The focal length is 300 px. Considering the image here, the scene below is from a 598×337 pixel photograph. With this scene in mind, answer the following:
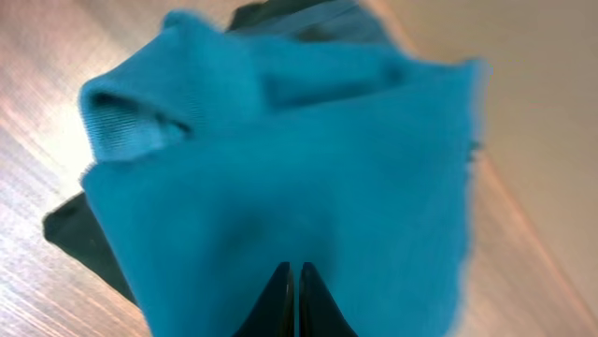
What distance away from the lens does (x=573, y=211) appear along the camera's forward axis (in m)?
0.38

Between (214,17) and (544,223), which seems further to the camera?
(544,223)

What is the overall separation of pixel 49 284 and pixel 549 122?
19.47 inches

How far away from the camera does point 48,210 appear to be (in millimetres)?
238

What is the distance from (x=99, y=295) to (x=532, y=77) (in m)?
0.45

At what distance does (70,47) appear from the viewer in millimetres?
250

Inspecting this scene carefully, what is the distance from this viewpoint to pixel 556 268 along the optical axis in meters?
0.47

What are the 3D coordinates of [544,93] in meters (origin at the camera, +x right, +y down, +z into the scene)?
(0.248, -0.077, 0.305)

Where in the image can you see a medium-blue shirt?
(308, 168)

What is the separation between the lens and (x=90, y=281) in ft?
0.81

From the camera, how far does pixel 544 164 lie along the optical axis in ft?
1.19

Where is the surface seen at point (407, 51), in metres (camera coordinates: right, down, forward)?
(0.138, -0.150, 0.387)

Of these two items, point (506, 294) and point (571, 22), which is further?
point (506, 294)

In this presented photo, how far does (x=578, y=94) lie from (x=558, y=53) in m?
0.05

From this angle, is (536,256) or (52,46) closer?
(52,46)

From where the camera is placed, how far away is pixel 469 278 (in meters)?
0.40

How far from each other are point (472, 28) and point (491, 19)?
0.87 inches

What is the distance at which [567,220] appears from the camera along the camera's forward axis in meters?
0.40
